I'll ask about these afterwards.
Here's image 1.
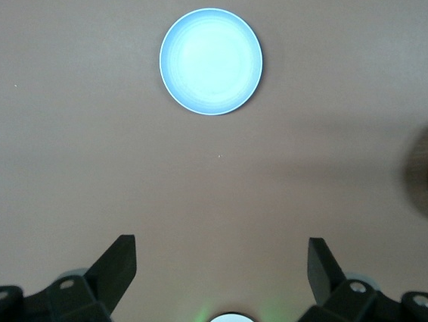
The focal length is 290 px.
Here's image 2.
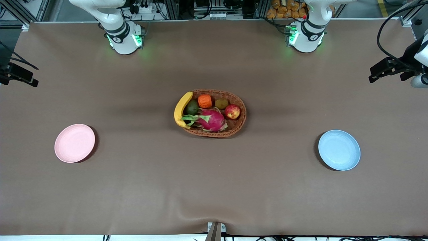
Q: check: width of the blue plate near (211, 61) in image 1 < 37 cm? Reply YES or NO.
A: YES
